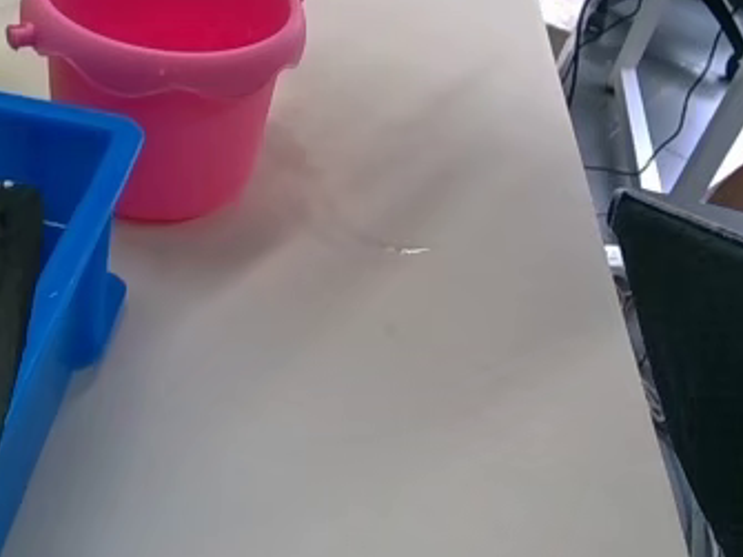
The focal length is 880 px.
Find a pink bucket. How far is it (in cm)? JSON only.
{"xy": [165, 32], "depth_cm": 40.3}
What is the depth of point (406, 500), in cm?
28.3
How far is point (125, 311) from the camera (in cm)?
33.6
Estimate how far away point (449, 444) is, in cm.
30.5
